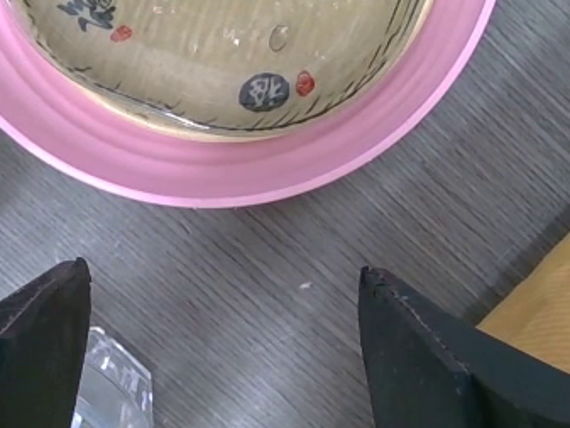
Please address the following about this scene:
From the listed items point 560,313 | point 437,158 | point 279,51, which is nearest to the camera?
point 560,313

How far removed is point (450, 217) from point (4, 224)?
16.6 cm

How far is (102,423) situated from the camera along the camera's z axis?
245 millimetres

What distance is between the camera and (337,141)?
0.735 feet

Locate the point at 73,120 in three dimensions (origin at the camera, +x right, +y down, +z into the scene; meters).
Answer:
(-0.071, -0.031, 0.217)

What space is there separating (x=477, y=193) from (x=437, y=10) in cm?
7.0

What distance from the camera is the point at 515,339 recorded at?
0.211m

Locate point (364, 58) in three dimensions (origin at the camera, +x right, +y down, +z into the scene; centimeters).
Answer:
(2.6, -5.2, 22.1)

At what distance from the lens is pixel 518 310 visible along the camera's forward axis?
0.731 ft

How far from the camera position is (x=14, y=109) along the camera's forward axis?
210mm

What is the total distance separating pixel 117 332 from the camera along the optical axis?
0.244 metres

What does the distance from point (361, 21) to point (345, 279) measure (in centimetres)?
9.3

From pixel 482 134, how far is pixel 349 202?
0.056 metres

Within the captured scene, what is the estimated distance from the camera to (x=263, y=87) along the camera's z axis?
229mm

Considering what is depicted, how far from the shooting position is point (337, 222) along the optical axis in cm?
24.8

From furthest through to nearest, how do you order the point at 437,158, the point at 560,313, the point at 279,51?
1. the point at 437,158
2. the point at 279,51
3. the point at 560,313

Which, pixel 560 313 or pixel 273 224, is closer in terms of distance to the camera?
pixel 560 313

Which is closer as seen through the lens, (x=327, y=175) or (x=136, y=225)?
(x=327, y=175)

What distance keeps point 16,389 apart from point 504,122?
8.12 inches

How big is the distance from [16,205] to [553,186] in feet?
0.657

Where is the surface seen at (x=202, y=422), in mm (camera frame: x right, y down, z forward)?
(-31, 78, 249)

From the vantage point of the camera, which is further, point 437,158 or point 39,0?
point 437,158

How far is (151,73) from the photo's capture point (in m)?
0.225
